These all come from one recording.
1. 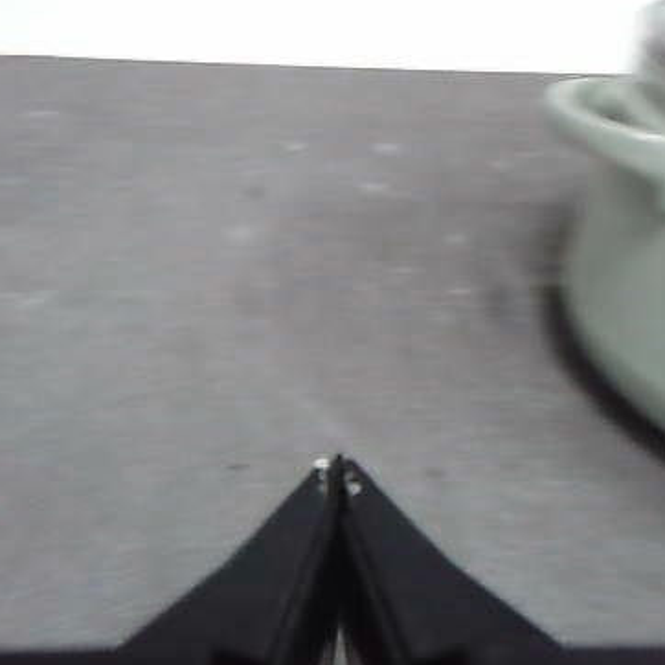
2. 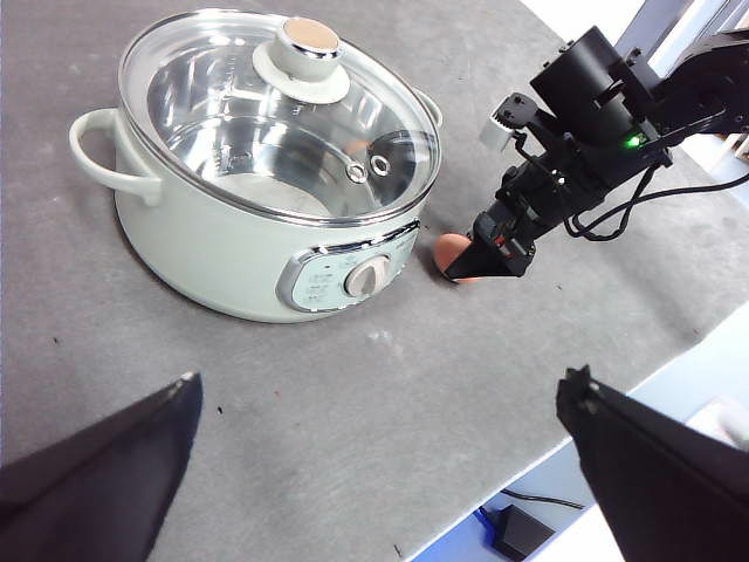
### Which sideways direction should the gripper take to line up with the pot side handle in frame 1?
Right

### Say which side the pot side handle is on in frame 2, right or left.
Left

